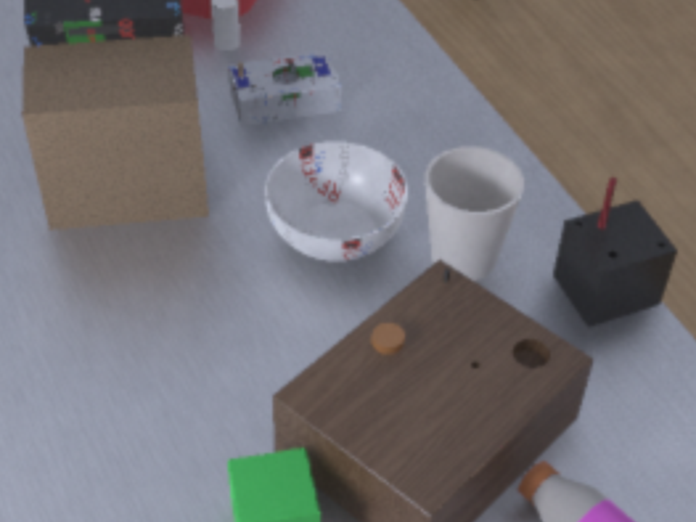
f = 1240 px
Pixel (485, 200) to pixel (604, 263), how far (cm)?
12.8
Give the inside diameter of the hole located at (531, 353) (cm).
2.8
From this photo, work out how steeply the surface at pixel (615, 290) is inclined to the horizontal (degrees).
90
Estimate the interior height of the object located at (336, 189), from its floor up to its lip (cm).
4.7
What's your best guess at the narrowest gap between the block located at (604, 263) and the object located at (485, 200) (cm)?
4.0
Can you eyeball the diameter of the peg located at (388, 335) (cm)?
2.4
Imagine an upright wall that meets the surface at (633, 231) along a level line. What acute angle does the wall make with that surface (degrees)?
90
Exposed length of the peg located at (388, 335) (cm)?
0.8
